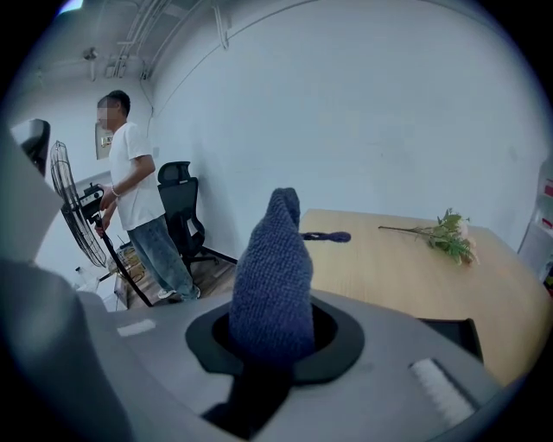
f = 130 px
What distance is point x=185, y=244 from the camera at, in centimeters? That's 103.3 centimeters.
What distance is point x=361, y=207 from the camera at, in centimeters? That's 61.6 centimeters.
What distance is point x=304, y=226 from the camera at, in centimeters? That's 46.1 centimeters.
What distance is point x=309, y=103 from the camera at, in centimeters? That's 52.5 centimeters.
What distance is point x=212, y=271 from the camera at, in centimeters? That's 131.0 centimeters.
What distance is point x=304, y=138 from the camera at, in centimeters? That's 61.8 centimeters.
